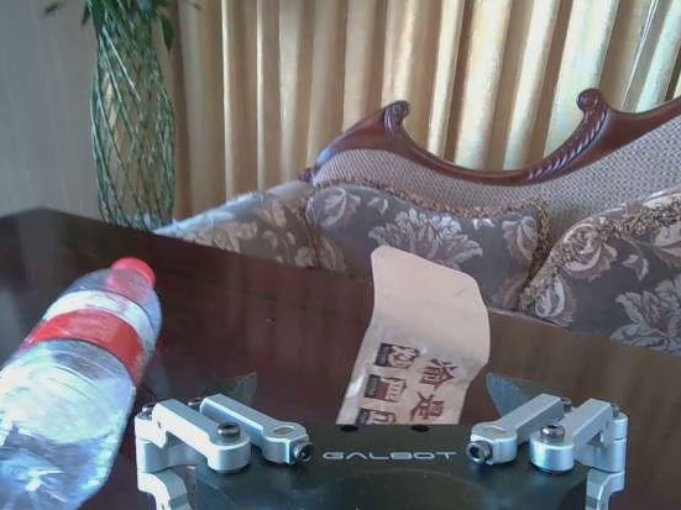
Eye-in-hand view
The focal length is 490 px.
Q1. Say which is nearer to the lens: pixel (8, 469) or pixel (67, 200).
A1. pixel (8, 469)

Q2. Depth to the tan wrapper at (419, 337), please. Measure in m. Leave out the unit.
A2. 0.23

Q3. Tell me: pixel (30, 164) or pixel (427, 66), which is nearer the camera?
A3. pixel (427, 66)

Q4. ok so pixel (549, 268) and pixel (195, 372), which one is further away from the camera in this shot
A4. pixel (549, 268)

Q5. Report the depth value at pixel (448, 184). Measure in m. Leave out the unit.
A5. 1.50

